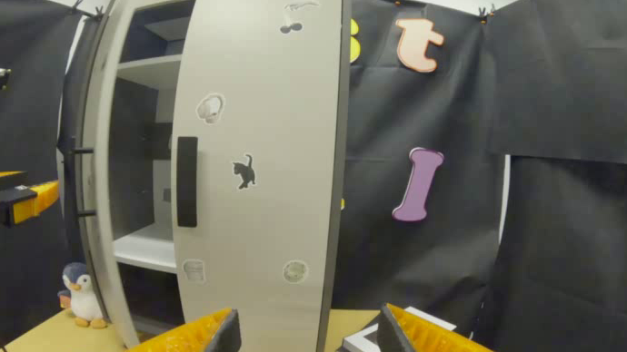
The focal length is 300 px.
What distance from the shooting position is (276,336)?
0.477 m

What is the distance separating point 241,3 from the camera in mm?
425

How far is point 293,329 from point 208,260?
221mm

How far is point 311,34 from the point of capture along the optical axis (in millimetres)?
432

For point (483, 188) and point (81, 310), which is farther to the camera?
point (483, 188)

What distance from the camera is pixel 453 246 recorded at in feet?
3.293

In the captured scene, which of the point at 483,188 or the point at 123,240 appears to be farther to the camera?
the point at 483,188

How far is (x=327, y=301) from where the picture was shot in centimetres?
47.6

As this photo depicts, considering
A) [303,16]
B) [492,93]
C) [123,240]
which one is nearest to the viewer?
[303,16]

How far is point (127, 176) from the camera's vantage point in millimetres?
600

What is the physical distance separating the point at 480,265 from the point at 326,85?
3.387ft

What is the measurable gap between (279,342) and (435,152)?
84.7 cm

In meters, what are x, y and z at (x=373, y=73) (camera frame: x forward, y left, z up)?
(0.964, -0.215, 0.420)

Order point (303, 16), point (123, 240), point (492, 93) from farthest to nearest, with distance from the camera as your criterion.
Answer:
point (492, 93) > point (123, 240) > point (303, 16)

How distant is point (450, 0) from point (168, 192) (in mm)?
1369

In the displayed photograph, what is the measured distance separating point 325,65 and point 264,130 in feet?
0.505

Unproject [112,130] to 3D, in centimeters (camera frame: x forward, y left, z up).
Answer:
(52.4, 44.2, 12.6)

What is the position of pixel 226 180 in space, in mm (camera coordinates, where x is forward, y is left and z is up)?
(445, 137, -8)

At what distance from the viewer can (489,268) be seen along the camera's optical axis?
98.8 cm

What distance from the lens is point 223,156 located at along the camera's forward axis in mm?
441

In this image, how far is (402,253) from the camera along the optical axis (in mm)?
1018

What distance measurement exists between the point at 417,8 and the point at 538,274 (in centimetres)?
117.9
